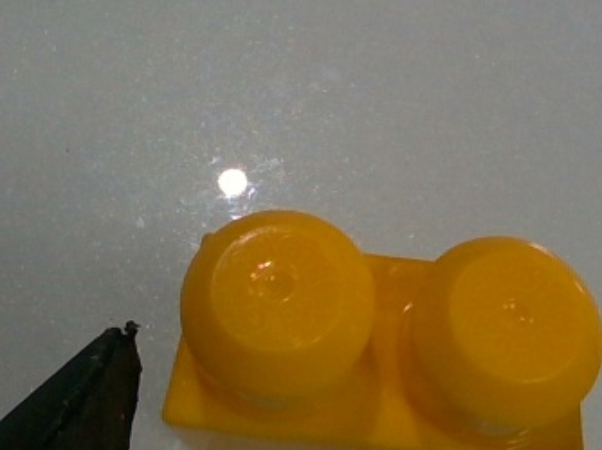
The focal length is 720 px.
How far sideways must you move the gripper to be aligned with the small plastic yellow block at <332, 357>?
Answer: Estimate: 1.1 centimetres left.
